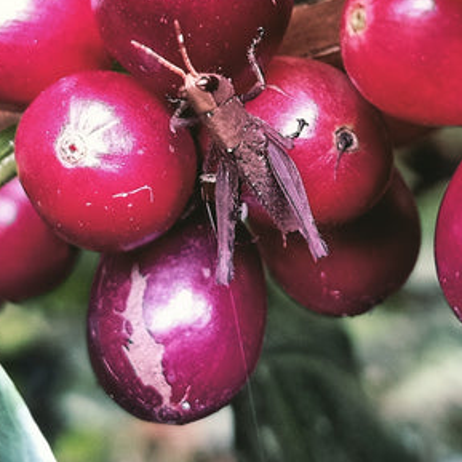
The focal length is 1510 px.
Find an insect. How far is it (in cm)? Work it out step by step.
Position in the image: (240, 155)
Opposite edges: (176, 21), (317, 258)
Apparent size = √((317 − 176)² + (258 − 21)²) = 276 px
Real size ≈ 1.8 cm
Distance = focal length × real size ÷ apparent size = 1510 × 1.8 ÷ 276 = 9.8 cm
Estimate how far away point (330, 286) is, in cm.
11.7
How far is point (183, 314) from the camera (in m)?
0.111
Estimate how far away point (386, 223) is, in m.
0.118
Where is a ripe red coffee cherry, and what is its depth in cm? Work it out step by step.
Position in the image: (176, 325)
Opposite edges: (139, 418), (211, 231)
Apparent size = √((211 − 139)² + (418 − 231)²) = 200 px
Real size ≈ 1.5 cm
Distance = focal length × real size ÷ apparent size = 1510 × 1.5 ÷ 200 = 11.3 cm
